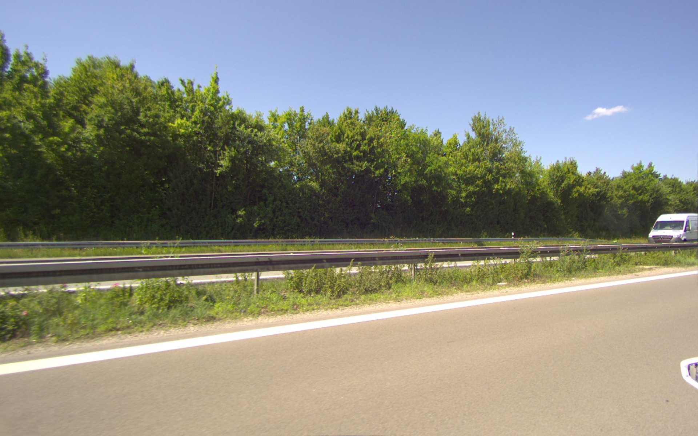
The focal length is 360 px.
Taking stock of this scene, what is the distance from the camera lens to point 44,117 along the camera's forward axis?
22.4 m

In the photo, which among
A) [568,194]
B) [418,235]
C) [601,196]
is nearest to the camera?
[418,235]

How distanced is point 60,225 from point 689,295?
30142mm

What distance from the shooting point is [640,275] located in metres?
10.4

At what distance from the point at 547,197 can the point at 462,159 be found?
1261 cm

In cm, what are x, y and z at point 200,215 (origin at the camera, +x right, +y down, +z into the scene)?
(-1144, -40, 2717)

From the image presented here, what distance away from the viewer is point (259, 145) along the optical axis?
1125 inches

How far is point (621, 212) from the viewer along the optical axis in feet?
192

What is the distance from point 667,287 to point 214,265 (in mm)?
10225

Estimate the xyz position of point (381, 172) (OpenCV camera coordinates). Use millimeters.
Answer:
(3096, -4714, 36746)

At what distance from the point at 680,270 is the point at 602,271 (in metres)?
3.08

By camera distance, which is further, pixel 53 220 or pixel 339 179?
pixel 339 179

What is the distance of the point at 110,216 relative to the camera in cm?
2473

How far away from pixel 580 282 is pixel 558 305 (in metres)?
3.16

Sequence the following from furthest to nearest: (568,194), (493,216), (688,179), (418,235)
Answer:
1. (688,179)
2. (568,194)
3. (493,216)
4. (418,235)

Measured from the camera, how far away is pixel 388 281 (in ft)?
28.1

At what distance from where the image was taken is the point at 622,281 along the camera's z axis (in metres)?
9.26

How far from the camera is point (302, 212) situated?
2987cm

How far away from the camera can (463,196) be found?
41.4 m

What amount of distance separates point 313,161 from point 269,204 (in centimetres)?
507

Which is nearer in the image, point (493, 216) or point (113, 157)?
point (113, 157)

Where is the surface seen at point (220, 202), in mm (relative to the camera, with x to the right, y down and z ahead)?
(-10402, -1390, 28380)
